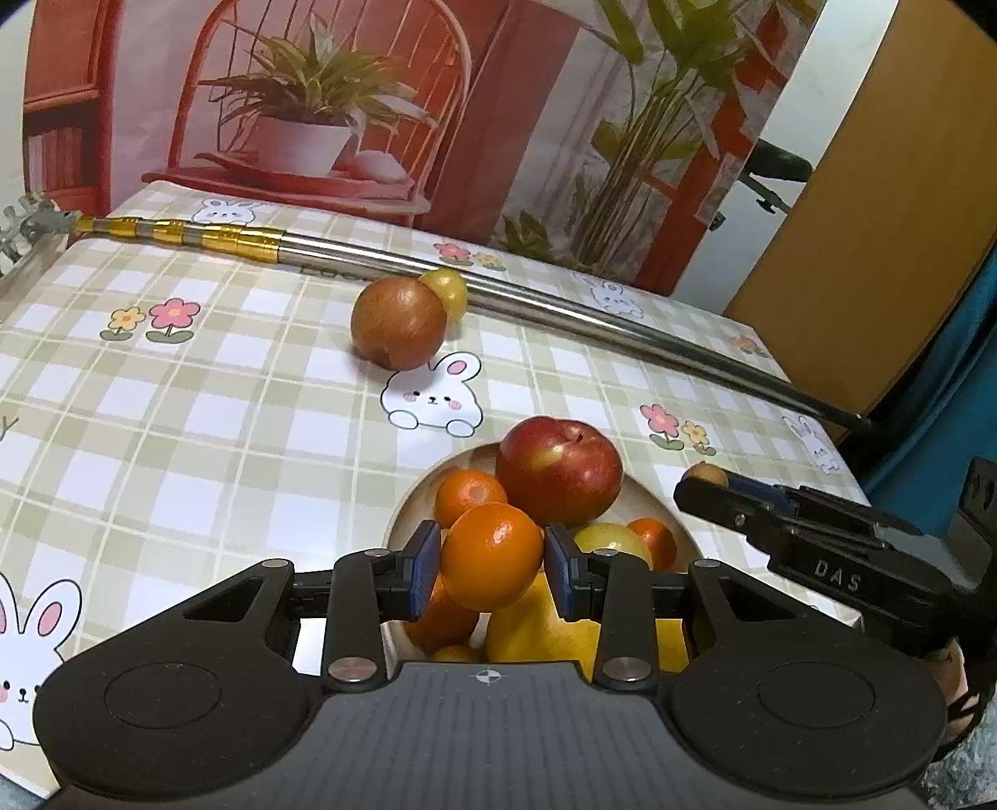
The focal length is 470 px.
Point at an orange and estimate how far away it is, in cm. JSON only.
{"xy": [493, 549], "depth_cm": 13.0}
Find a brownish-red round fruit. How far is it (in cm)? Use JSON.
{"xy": [399, 319], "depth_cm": 28.8}
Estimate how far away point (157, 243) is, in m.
0.328
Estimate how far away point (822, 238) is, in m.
0.544
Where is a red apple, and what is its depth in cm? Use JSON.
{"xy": [559, 471], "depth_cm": 22.7}
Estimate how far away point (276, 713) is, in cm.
4.8
